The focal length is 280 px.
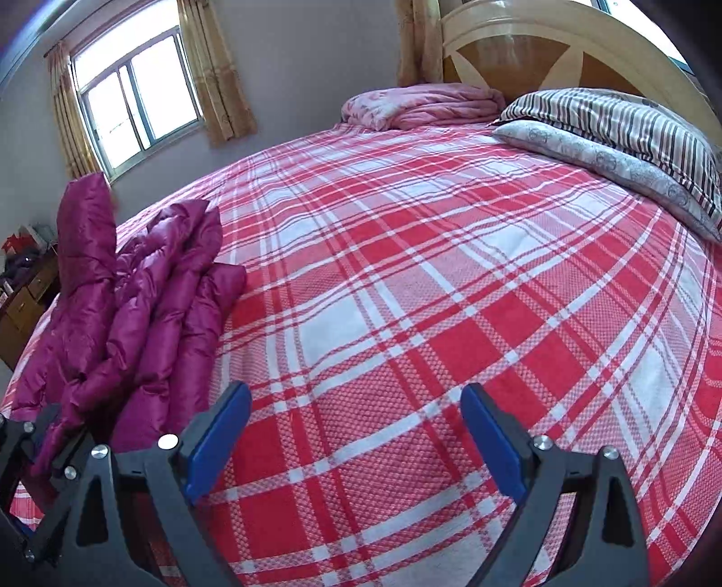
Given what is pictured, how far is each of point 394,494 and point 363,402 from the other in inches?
1.92

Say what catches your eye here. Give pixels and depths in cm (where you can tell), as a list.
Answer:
- jacket (149, 294)
- folded pink quilt (424, 108): 67.2 cm
- headboard (518, 40)

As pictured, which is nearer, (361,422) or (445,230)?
(361,422)

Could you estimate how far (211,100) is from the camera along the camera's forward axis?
132.9cm

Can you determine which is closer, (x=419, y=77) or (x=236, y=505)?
(x=236, y=505)

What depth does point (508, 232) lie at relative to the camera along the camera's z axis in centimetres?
20.6

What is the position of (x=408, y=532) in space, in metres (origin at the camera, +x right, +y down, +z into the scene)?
(0.022, 0.091, 0.078)

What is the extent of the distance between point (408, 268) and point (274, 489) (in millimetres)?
165

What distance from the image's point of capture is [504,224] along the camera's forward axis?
0.706 feet

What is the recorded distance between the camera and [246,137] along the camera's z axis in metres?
1.650

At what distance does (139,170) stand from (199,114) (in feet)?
2.129

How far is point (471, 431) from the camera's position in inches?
3.58

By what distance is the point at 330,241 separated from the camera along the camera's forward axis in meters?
0.254

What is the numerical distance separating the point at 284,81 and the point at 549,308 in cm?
214.7

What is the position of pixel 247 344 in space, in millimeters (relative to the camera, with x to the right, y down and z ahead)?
(-73, 30, 177)

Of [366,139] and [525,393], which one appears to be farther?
[366,139]

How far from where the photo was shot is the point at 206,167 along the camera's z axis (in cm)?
169.8

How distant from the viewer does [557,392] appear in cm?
10.2
